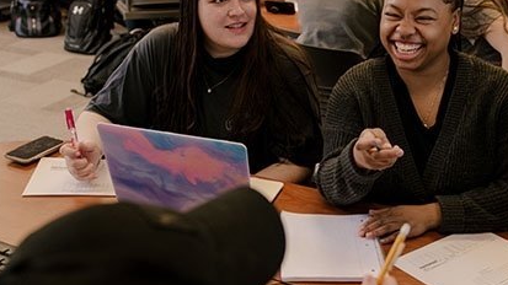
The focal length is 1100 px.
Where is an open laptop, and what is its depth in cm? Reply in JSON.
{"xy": [171, 166], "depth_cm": 194.7}
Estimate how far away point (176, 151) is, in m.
1.922
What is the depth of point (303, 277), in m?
1.979
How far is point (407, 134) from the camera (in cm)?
222.2
